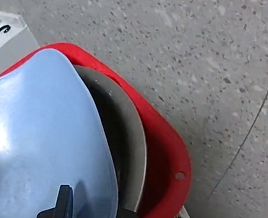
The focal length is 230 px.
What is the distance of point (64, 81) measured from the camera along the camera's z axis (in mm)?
151

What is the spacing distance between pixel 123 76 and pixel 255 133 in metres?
0.287

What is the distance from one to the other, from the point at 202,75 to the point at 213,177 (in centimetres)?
30.2

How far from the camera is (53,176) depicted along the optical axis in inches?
5.17

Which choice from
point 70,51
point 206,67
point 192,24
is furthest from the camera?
point 206,67

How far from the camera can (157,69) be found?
38.8cm

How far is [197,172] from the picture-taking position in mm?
559

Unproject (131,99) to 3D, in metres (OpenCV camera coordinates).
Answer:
(-0.002, -0.007, 0.158)

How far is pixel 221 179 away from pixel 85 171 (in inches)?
18.18

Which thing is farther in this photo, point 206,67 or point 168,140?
point 206,67

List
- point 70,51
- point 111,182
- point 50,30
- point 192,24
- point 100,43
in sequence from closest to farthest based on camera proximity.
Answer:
point 111,182 → point 70,51 → point 192,24 → point 100,43 → point 50,30

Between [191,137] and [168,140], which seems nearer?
[168,140]

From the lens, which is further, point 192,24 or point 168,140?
point 192,24

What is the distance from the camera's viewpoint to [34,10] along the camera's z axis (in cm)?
49.7

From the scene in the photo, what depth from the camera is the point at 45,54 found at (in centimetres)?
16.4

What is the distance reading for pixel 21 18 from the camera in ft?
1.894

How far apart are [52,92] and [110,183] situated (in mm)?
85

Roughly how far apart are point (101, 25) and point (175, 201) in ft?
1.157

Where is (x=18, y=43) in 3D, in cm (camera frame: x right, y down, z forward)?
(-33.7, -20.9, 60.3)

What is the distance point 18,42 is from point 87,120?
605 millimetres

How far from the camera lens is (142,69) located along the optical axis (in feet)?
1.372

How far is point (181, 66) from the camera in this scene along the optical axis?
0.340 m

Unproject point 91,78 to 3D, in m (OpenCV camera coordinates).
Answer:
(-0.031, -0.023, 0.167)
